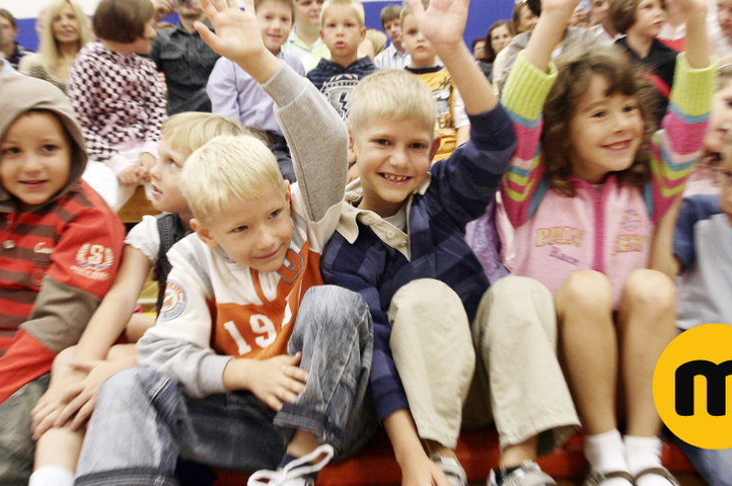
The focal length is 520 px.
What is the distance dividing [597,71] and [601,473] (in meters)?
0.74

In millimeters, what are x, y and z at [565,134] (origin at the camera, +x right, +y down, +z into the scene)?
(402, -221, 1057)

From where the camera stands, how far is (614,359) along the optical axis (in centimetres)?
89

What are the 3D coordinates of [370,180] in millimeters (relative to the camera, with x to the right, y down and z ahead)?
(9, -126, 1048)

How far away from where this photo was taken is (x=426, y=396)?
83 cm

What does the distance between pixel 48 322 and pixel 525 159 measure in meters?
0.96

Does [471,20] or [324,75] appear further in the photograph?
[471,20]

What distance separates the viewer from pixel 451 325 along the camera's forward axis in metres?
0.87

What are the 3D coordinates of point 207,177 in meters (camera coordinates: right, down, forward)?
(-0.27, -0.11, 0.88)

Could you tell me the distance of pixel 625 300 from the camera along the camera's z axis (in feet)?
3.00

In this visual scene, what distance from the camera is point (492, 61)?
3326mm

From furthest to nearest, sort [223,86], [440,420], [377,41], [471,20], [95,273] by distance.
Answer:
[471,20] > [377,41] > [223,86] > [95,273] > [440,420]

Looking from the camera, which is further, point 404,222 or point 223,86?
point 223,86

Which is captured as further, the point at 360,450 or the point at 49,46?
the point at 49,46

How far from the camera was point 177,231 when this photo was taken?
1143 millimetres

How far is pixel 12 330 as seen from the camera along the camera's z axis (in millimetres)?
1020

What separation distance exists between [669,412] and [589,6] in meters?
3.29

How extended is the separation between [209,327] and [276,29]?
1589mm

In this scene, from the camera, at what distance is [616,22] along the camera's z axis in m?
2.11

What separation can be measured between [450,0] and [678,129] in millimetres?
501

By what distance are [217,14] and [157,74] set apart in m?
1.40

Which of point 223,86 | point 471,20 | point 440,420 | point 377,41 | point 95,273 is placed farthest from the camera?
point 471,20

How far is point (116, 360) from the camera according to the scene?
3.17ft
